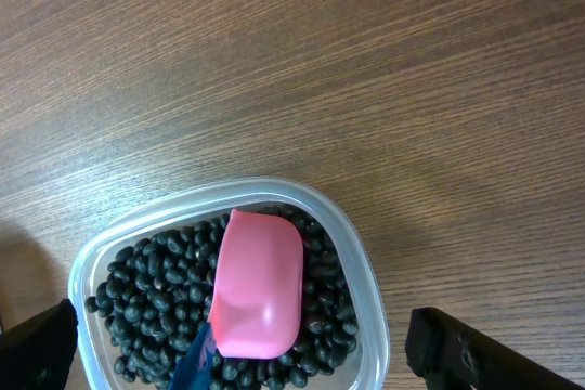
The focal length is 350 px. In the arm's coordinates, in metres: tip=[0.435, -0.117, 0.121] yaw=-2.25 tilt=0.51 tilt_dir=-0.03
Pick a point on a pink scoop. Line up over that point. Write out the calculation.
Pink scoop: pixel (255, 315)
Spot straight below the gripper: (300, 261)
Gap right in the picture: about -0.016 m
Gap up in the picture: about -0.021 m
Picture right, in the arm's axes = (cos(yaw), sin(yaw)) = (cos(-2.25), sin(-2.25)) = (-0.628, -0.778)
Picture up, in the arm's axes = (-sin(yaw), cos(yaw)) = (0.778, -0.628)
Move = gap right * picture right + gap up * picture up = -0.016 * (-0.628, -0.778) + (-0.021) * (0.778, -0.628) = (-0.006, 0.026) m
Target = tip + move = (0.435, -0.117) + (-0.006, 0.026) = (0.429, -0.091) m
Distance to move = sqrt((-0.006)^2 + 0.026^2) = 0.027 m
Lined up to begin with (within 0.02 m)? 0.027 >= 0.02, so no
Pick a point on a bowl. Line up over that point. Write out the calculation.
Bowl: pixel (249, 194)
Spot straight below the gripper: (300, 261)
Gap right in the picture: about -0.020 m
Gap up in the picture: about 0.033 m
Picture right, in the arm's axes = (cos(yaw), sin(yaw)) = (cos(-2.25), sin(-2.25)) = (-0.628, -0.778)
Picture up, in the arm's axes = (-sin(yaw), cos(yaw)) = (0.778, -0.628)
Move = gap right * picture right + gap up * picture up = -0.020 * (-0.628, -0.778) + 0.033 * (0.778, -0.628) = (0.038, -0.005) m
Target = tip + move = (0.435, -0.117) + (0.038, -0.005) = (0.473, -0.122) m
Distance to move = sqrt(0.038^2 + (-0.005)^2) = 0.038 m
Lined up to begin with (within 0.02 m)? 0.038 >= 0.02, so no
